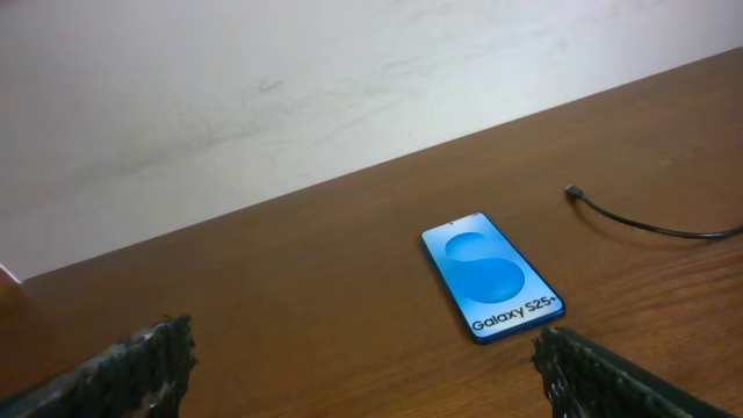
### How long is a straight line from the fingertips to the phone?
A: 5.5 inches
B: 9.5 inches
B: 9.5 inches

